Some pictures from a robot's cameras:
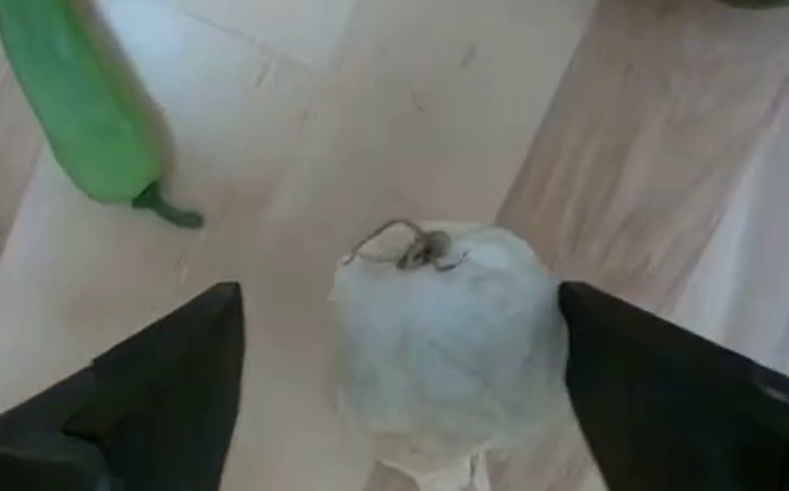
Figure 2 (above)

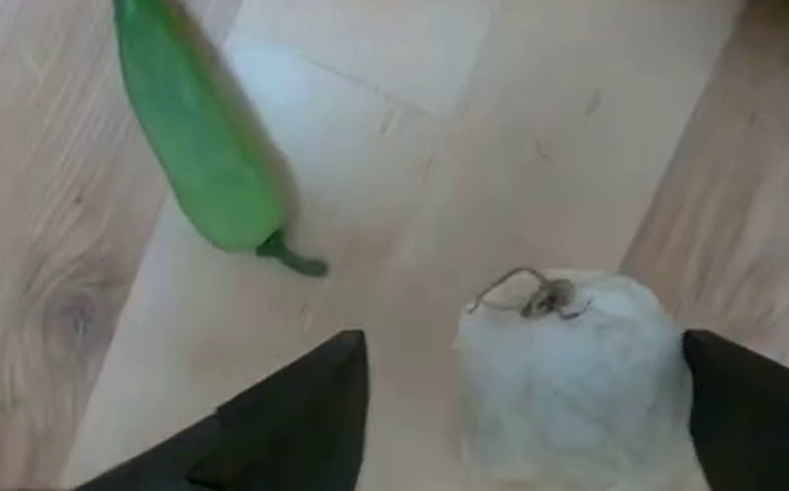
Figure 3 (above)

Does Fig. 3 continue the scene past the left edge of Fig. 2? yes
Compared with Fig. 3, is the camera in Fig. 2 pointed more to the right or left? right
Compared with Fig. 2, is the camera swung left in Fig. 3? yes
